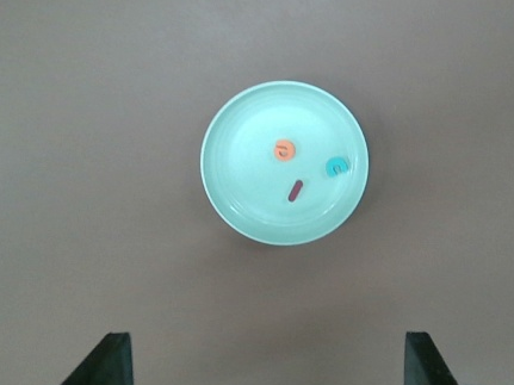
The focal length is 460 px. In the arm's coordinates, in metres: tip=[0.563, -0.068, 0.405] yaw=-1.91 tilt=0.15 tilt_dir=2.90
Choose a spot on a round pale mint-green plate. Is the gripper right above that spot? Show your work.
Round pale mint-green plate: pixel (249, 185)
Spot straight below the gripper: (285, 141)
Error right in the picture ~ -0.046 m
Error up in the picture ~ -0.053 m
Picture right, in the arm's axes = (cos(yaw), sin(yaw)) = (cos(-1.91), sin(-1.91)) = (-0.333, -0.943)
Picture up, in the arm's axes = (-sin(yaw), cos(yaw)) = (0.943, -0.333)
Move = error right * picture right + error up * picture up = -0.046 * (-0.333, -0.943) + (-0.053) * (0.943, -0.333) = (-0.035, 0.061) m
Target = tip + move = (0.563, -0.068) + (-0.035, 0.061) = (0.528, -0.007) m
Distance to move = sqrt((-0.035)**2 + 0.061**2) = 0.070 m
Lined up (within 0.02 m)? 0.070 >= 0.02, so no
